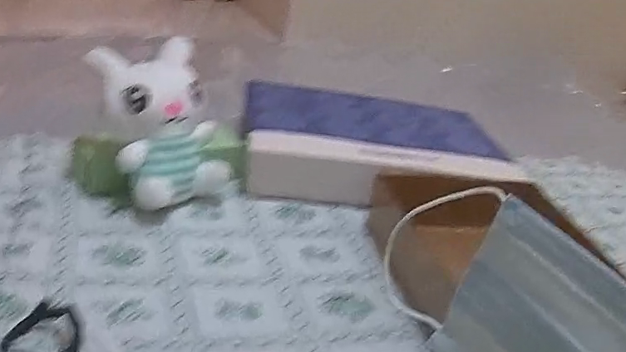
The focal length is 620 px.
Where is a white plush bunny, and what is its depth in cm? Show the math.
Pixel: (153, 95)
Edge pixels: (141, 62), (183, 200)
Apparent span = sqrt((183 - 141)^2 + (200 - 62)^2) = 144 px
Physical span: about 15.4 cm
Distance from the camera = focal length * physical span / apparent span = 620 * 15.4 / 144 = 66.3 cm
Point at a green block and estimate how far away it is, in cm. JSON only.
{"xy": [93, 170], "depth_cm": 66.2}
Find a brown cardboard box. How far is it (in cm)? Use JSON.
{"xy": [467, 219], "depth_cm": 69.2}
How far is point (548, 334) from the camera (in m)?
0.266
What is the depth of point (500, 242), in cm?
28.6
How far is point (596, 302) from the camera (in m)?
0.241
